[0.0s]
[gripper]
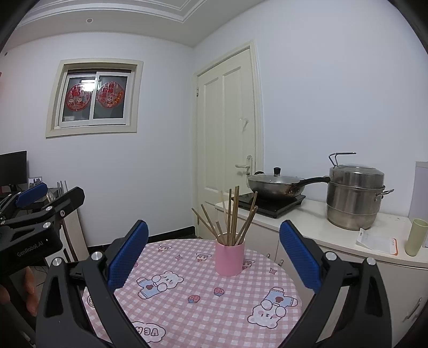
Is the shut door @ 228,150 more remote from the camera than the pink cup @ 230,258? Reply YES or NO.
YES
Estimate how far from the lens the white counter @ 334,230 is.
47.8 cm
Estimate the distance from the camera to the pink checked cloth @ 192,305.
29.1 cm
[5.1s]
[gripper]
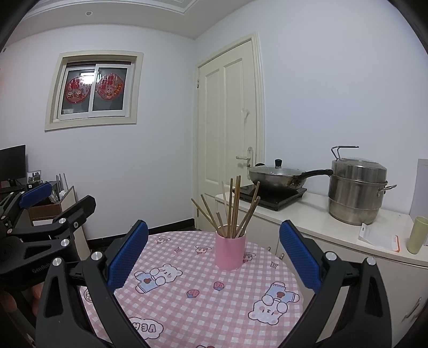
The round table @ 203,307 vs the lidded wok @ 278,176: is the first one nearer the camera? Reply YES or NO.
YES
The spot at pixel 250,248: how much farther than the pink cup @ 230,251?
11.6 cm
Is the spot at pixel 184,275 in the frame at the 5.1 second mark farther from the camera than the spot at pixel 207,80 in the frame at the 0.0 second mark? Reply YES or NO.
NO
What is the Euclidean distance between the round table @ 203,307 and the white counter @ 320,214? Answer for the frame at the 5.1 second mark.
58.2 cm
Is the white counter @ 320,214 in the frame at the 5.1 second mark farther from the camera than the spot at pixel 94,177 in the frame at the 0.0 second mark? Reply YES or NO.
NO
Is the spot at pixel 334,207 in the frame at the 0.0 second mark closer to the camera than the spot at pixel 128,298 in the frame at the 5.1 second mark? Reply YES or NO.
NO
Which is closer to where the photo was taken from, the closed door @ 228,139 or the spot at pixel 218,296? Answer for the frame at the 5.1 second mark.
The spot at pixel 218,296
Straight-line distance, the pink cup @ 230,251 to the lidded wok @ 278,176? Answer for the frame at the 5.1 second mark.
43.1 cm
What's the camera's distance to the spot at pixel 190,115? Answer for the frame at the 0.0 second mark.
190.3 cm
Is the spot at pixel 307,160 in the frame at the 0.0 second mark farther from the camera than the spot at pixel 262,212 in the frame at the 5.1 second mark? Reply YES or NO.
YES
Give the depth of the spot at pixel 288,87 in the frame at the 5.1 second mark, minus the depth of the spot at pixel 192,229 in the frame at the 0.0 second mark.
-113.1 cm
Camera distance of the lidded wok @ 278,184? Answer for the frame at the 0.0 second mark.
70.2 cm
